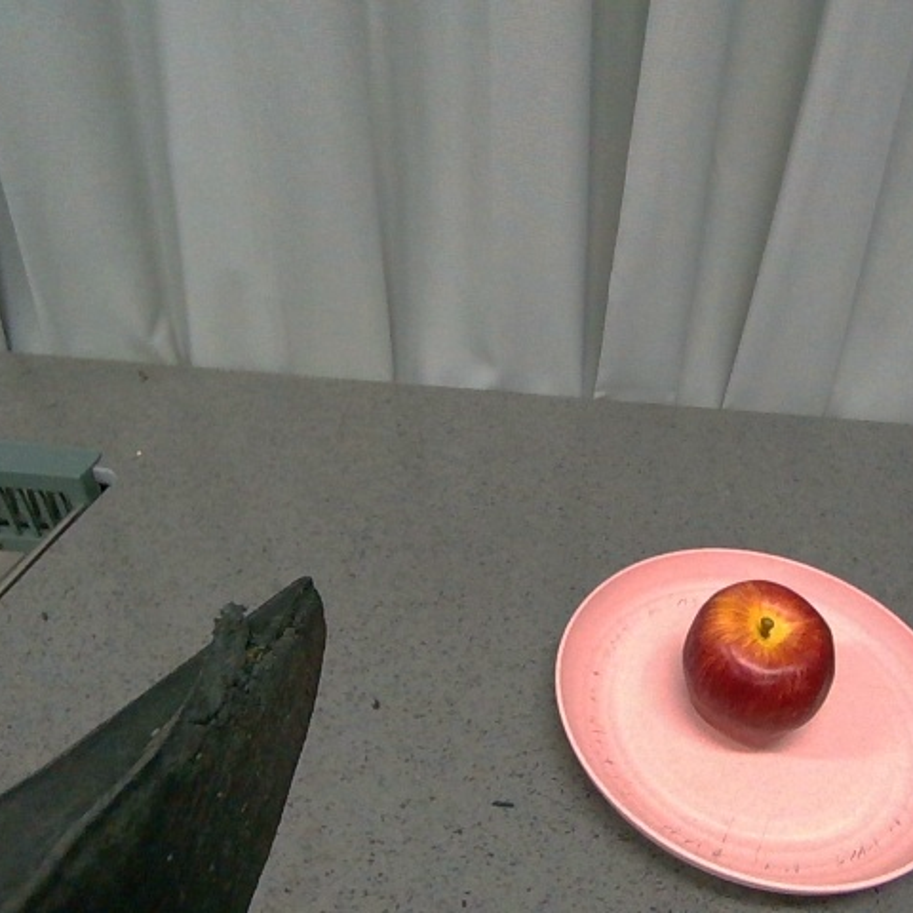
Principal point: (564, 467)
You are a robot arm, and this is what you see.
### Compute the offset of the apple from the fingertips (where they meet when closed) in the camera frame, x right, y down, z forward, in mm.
88, 73, 284

